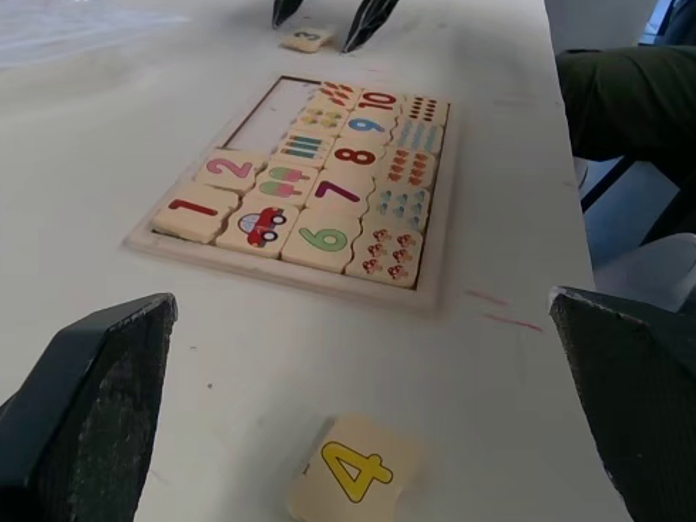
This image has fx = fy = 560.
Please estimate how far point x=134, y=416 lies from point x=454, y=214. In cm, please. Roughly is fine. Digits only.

22

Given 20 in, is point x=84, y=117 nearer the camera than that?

Yes.

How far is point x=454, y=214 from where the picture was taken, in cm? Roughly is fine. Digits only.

27

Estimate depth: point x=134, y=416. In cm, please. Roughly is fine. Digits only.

8

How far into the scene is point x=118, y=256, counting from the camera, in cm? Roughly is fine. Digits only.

23

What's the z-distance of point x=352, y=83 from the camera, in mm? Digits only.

383

